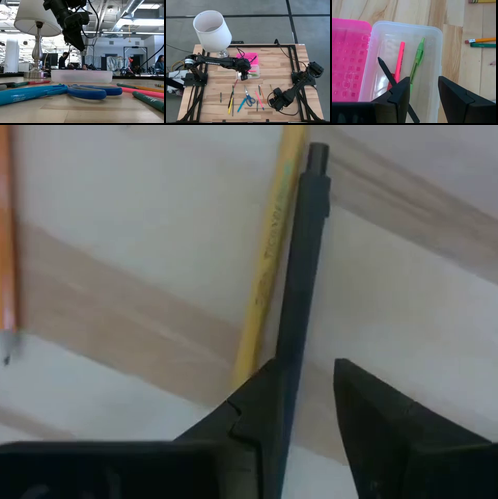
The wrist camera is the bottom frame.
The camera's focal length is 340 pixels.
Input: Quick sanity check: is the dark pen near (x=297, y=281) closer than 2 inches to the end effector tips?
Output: Yes.
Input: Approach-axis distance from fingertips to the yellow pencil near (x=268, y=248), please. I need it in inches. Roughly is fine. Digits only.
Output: 1
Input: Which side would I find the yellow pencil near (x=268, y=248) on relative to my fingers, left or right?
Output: left
